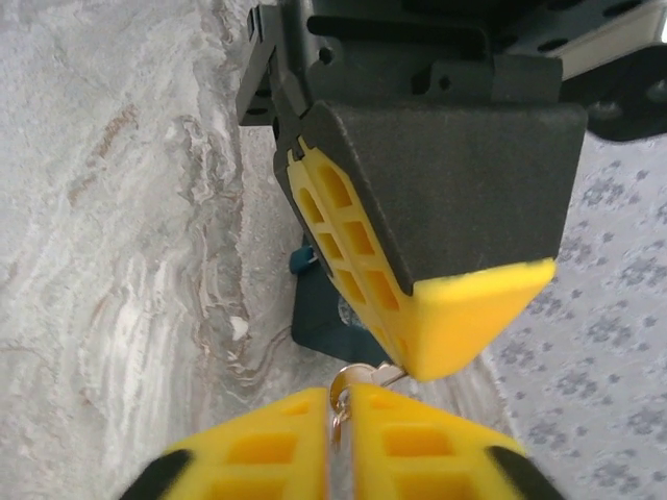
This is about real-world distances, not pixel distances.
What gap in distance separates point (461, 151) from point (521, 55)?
2.8 centimetres

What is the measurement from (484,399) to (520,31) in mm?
574

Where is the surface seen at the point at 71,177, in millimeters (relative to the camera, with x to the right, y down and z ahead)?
(-206, -57, 315)

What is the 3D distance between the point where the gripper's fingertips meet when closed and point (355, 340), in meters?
0.283

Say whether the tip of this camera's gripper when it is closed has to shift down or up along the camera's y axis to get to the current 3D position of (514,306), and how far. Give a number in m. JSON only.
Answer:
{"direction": "up", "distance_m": 0.023}

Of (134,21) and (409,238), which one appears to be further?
(134,21)

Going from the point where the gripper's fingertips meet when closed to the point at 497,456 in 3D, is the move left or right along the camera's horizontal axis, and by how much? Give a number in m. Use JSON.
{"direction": "right", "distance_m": 0.024}

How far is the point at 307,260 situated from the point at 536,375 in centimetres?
40.9

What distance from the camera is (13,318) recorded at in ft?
0.840

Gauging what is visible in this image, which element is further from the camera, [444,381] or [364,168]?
[444,381]

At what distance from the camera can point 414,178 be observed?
0.072m

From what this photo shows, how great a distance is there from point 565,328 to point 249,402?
460 millimetres

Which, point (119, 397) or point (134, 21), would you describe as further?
point (134, 21)

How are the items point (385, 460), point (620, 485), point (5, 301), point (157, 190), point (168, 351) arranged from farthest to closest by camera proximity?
point (620, 485) > point (157, 190) > point (168, 351) > point (5, 301) > point (385, 460)

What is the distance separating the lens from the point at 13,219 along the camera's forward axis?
278 mm

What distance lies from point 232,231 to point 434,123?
13.61 inches

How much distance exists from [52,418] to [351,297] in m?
0.246

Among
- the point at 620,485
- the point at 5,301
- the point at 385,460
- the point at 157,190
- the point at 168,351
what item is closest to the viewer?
the point at 385,460

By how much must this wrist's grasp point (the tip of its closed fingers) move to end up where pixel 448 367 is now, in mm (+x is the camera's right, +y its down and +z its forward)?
(27, -7, 5)

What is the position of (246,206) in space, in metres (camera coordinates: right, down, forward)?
(-0.092, -0.045, 0.423)

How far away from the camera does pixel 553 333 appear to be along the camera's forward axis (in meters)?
0.581

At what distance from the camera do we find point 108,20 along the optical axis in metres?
0.401

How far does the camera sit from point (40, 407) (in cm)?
24.7

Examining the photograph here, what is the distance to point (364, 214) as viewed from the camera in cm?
7.4

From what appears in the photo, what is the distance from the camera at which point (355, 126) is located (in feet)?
0.223

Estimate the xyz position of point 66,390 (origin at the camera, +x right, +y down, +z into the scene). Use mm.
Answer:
(-173, 90, 259)

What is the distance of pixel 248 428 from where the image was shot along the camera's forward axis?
0.235ft
